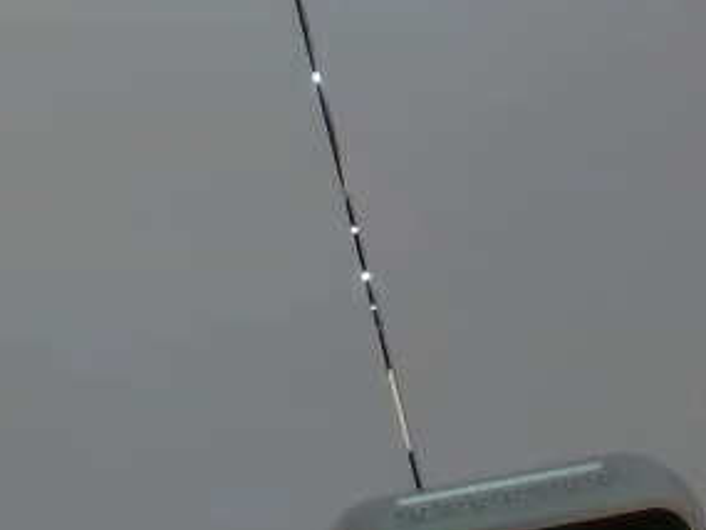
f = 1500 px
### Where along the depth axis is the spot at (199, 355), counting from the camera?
86 cm

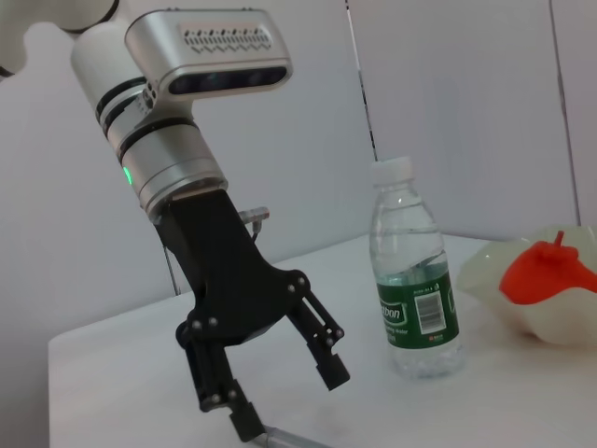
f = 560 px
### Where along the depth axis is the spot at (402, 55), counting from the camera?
88 cm

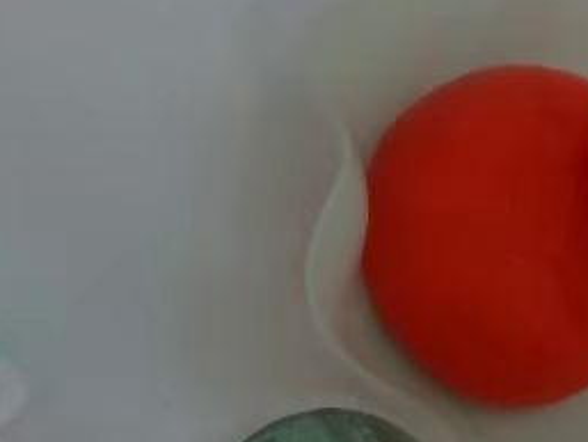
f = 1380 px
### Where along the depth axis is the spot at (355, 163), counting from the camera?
36 cm

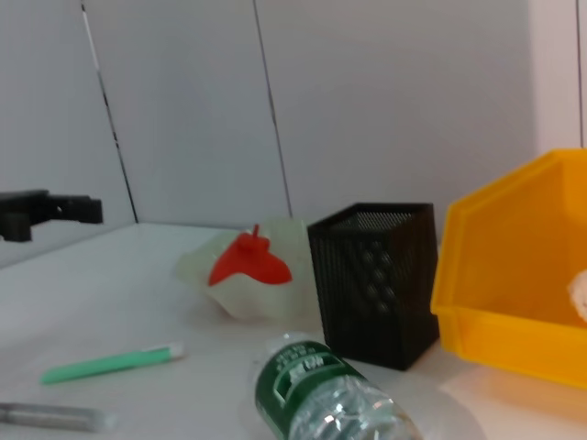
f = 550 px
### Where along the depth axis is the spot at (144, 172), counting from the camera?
103 cm

